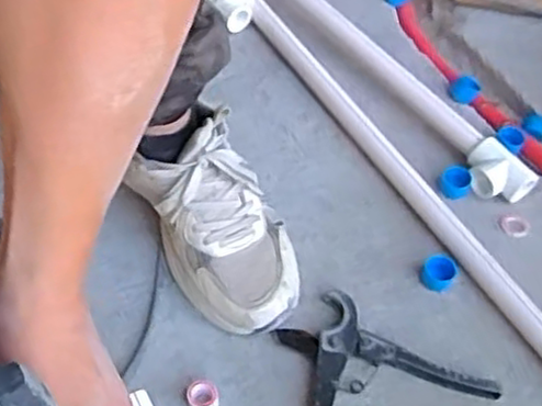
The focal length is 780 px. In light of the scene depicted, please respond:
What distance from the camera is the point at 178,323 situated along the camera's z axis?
70.2 cm

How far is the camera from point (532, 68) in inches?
38.27

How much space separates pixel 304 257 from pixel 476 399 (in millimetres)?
200

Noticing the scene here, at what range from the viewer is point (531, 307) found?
0.718m

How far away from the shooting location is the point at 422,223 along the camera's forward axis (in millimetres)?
798

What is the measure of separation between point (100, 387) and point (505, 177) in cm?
54.1

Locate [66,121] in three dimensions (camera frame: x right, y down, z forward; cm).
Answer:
(-8.7, -3.5, 32.5)

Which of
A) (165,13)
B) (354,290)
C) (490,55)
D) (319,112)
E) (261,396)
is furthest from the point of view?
(490,55)

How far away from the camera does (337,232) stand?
31.22 inches

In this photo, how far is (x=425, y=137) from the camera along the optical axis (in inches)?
34.36

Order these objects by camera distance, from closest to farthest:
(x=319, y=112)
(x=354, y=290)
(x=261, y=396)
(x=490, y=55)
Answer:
(x=261, y=396)
(x=354, y=290)
(x=319, y=112)
(x=490, y=55)

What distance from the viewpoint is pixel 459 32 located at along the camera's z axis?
3.374ft

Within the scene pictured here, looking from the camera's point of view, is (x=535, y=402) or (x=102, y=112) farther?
(x=535, y=402)

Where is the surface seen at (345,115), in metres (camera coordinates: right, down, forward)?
(0.079, -0.095, 0.875)

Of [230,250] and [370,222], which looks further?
[370,222]

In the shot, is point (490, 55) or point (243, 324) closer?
point (243, 324)

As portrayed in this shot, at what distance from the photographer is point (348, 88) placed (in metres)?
0.911

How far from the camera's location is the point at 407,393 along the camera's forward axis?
2.244ft

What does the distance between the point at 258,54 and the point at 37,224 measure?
0.623 m

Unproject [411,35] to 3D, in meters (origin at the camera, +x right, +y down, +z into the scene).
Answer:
(0.173, -0.208, 1.011)

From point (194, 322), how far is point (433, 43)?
1.716ft

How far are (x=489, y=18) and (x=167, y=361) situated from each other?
24.46 inches

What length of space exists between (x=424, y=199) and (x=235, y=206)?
0.206m
